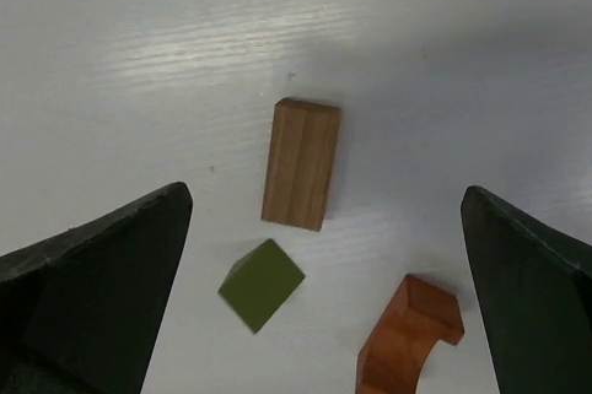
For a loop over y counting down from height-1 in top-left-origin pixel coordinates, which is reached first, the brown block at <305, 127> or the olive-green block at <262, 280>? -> the olive-green block
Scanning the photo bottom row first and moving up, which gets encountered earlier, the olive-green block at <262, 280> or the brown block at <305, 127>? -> the olive-green block
